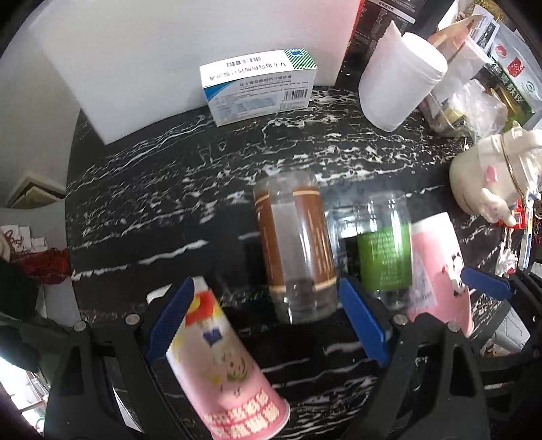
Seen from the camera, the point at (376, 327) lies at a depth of 68mm.
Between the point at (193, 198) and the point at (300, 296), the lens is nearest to the point at (300, 296).
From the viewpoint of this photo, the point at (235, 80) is 169mm away.
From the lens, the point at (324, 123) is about 238mm away.
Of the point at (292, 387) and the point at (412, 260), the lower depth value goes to the point at (412, 260).
